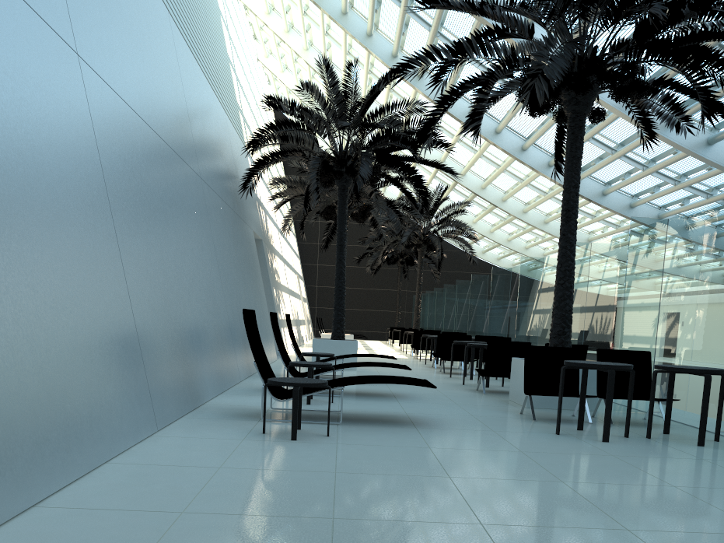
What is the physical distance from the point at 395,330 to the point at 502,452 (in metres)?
25.2

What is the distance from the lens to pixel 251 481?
4.27m

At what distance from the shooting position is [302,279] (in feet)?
124

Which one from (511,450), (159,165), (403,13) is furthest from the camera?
(403,13)

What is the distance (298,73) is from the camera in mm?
32771

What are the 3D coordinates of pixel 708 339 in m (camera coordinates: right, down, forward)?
(4.08, 0.80, 7.99)

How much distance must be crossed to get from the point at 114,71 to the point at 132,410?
3.66 metres

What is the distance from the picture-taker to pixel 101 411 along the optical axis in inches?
188

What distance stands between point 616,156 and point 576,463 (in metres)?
14.9

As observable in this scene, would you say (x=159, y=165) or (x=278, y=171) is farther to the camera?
(x=278, y=171)

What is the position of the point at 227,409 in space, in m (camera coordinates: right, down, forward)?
(-1.55, 1.57, 7.64)

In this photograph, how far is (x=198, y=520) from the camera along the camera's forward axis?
3392mm

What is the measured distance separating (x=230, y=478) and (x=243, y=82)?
20.4m

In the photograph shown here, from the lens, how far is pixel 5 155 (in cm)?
428

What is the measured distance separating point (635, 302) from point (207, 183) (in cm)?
697

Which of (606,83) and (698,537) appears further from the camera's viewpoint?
(606,83)

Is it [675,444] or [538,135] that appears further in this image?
[538,135]

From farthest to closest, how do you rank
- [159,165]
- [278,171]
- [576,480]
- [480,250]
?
[480,250]
[278,171]
[159,165]
[576,480]

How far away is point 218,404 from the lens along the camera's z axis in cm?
801

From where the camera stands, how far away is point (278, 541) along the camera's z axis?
311 centimetres

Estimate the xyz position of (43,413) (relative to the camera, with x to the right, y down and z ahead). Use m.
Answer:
(-1.87, 0.82, 3.88)

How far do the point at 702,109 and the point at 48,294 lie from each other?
7694 millimetres

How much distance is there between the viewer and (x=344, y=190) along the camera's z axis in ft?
51.3
